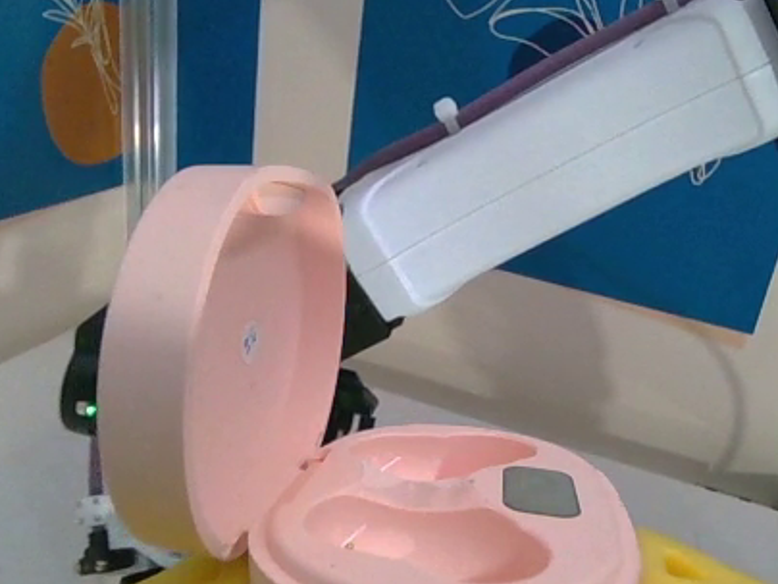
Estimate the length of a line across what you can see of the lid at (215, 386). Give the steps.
Actual size ≈ 3.6 cm
Opposite edges: (192, 550), (247, 168)
Size in pixels = √((247 - 192)² + (550 - 168)²) = 386 px
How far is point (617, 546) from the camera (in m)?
0.073
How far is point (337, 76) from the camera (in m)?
0.751
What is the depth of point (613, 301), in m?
0.722
